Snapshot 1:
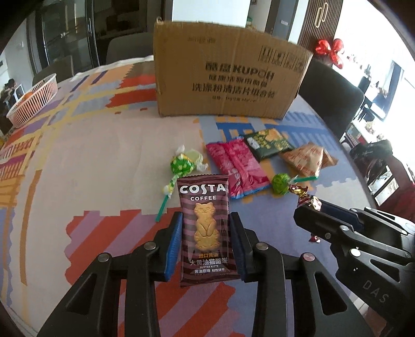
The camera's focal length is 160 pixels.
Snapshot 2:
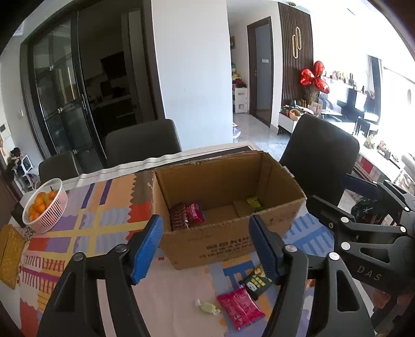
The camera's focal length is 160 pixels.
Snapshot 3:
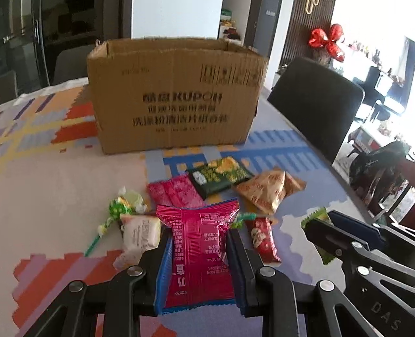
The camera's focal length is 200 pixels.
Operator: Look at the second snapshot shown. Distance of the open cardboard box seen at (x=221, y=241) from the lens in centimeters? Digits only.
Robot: 21.7
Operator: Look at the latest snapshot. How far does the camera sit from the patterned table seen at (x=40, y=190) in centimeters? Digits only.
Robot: 20.7
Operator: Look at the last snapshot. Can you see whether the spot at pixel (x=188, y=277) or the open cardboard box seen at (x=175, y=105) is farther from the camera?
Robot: open cardboard box seen at (x=175, y=105)
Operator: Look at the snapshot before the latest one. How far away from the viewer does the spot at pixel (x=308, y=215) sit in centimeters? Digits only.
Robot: 34.1
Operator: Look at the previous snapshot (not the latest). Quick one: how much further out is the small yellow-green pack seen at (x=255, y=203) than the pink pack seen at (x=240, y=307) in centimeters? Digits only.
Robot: 17.0
